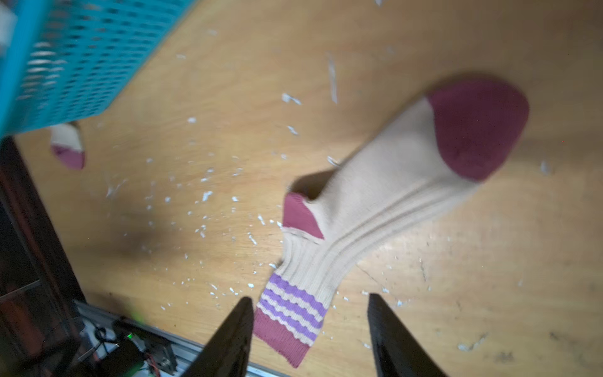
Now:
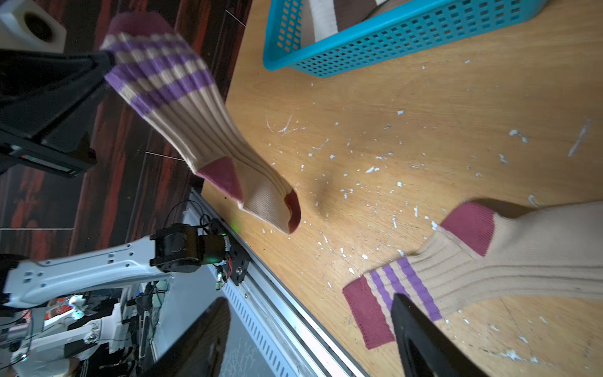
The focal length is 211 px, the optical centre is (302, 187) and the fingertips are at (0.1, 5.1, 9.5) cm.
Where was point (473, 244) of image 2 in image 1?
[312, 231]
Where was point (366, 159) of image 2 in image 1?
[195, 187]
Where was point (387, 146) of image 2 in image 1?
[203, 163]
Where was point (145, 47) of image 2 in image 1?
out of view
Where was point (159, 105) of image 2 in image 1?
out of view
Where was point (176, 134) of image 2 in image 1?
out of view
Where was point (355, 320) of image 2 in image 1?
[274, 349]
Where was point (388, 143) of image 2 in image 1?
[202, 160]
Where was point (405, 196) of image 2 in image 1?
[246, 209]
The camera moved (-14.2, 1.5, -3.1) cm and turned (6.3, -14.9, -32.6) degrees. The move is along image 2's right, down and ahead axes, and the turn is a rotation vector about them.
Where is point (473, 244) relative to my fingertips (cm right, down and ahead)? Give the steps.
Match in image 1: (312, 231)
Lens distortion: small
With the camera's turn undone = (312, 231) rotated by (-6.3, 14.9, 32.6) degrees = (333, 271)
Disparity in x = 333 - 473 = -140 px
Pixels from centre = 333 - 302 = 31 px
Depth = (focal length * move right - pixels from centre * move ahead) / disparity = (211 * (-14.2) - 31 * (-3.1)) / (-140) = (-2996.2 - (-96.1)) / (-140) = -2900.1 / (-140) = 20.7 cm
Right of the camera: about 16.8 cm
Down from the camera: about 5.2 cm
From the fingertips = (right, down, depth) - fingertips = (16.8, 5.2, 20.7) - (0.1, 5.1, 9.5) = (16.7, 0.1, 11.2) cm
Would closing now pinch that exact spot? no
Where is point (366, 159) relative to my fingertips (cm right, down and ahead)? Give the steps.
Match in image 1: (195, 187)
Lens distortion: small
With the camera's turn undone = (195, 187) rotated by (-6.3, 14.9, 32.6) degrees = (264, 170)
Disparity in x = 264 - 366 = -102 px
Pixels from centre = 264 - 302 = -38 px
Depth = (focal length * move right - pixels from centre * move ahead) / disparity = (211 * (-14.2) - (-38) * (-3.1)) / (-102) = (-2996.2 - 117.8) / (-102) = -3114 / (-102) = 30.5 cm
Right of the camera: about 9.3 cm
Down from the camera: about -3.7 cm
From the fingertips = (right, down, depth) - fingertips = (9.3, -3.7, 30.5) - (0.1, 5.1, 9.5) = (9.2, -8.8, 21.0) cm
Would closing now pinch that exact spot? no
